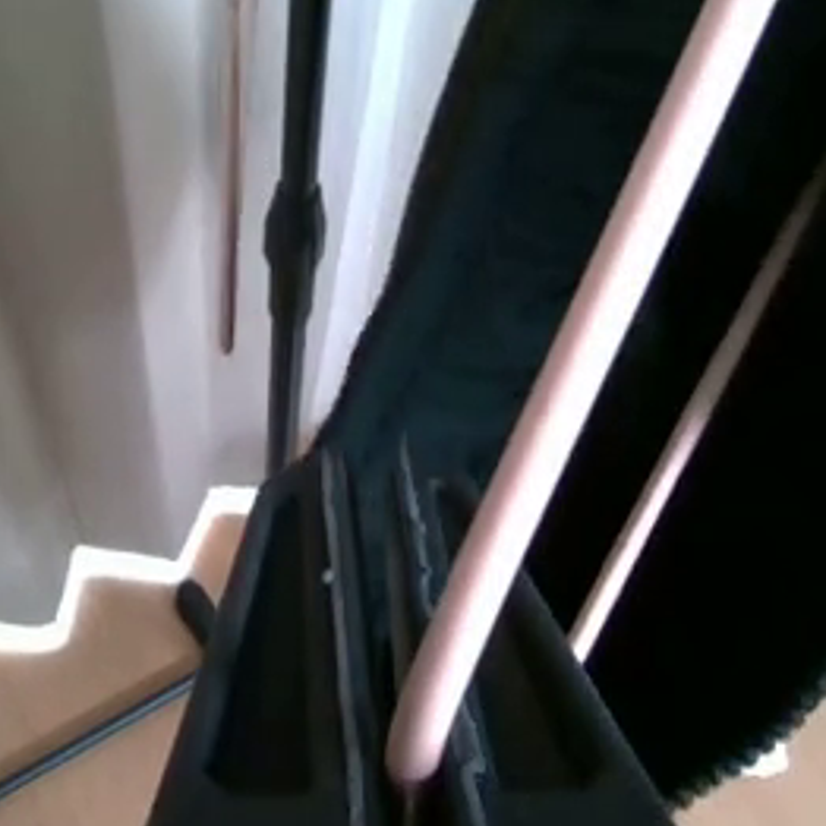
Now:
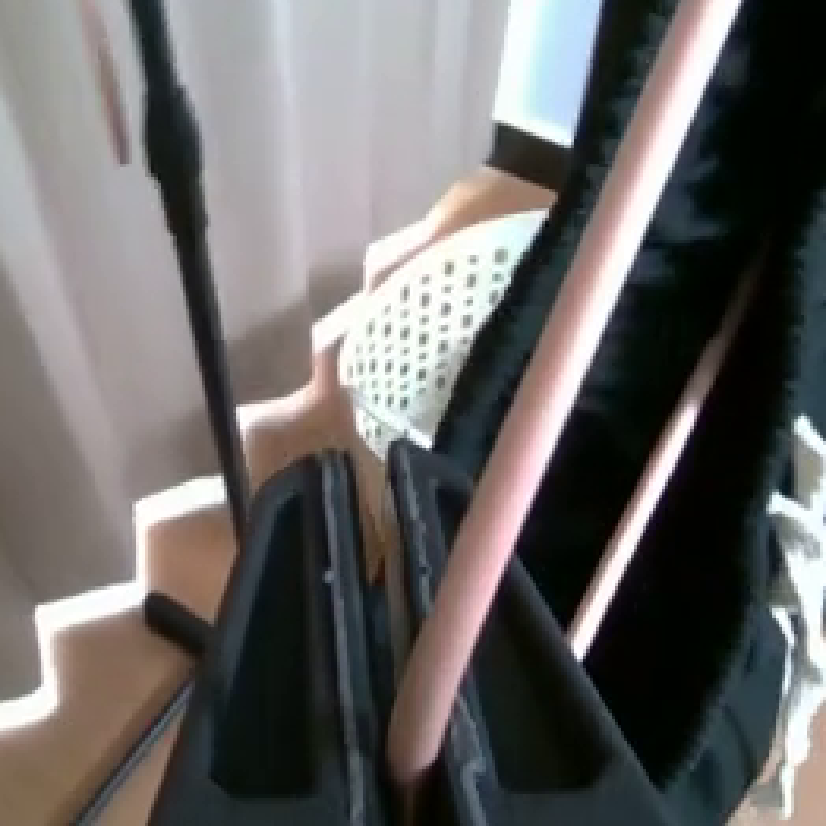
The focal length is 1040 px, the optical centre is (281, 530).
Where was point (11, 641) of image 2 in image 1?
[42, 573]
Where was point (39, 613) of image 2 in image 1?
[78, 553]
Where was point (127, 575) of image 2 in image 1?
[171, 554]
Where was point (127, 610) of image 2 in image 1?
[161, 584]
